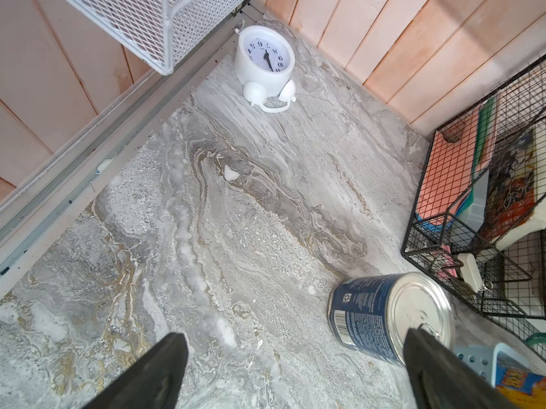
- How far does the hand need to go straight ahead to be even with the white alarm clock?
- 34.7cm
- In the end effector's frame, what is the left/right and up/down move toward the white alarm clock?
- left by 4.8cm, up by 12.2cm
